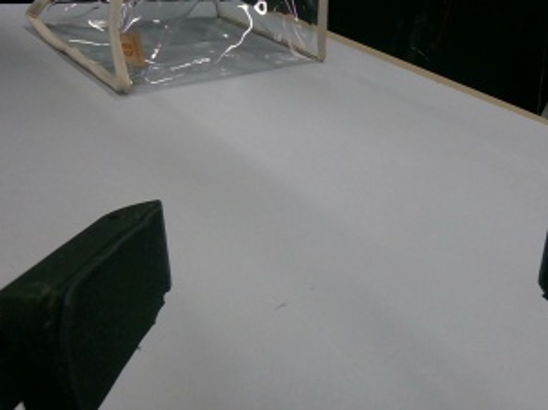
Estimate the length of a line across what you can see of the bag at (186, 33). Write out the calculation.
Physical size ≈ 29.7 cm
Edge pixels: (39, 33), (323, 33)
Size in the image = 323 - 39 = 284 px
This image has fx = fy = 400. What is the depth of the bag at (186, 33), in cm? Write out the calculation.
Distance = focal length × physical size / size in the image = 400 × 29.7 / 284 = 41.8 cm
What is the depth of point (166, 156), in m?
0.264
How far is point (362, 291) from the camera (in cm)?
19.6
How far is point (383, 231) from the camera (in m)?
0.237
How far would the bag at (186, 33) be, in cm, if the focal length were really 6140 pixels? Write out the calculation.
Distance = focal length × physical size / size in the image = 6140 × 29.7 / 284 = 642.1 cm
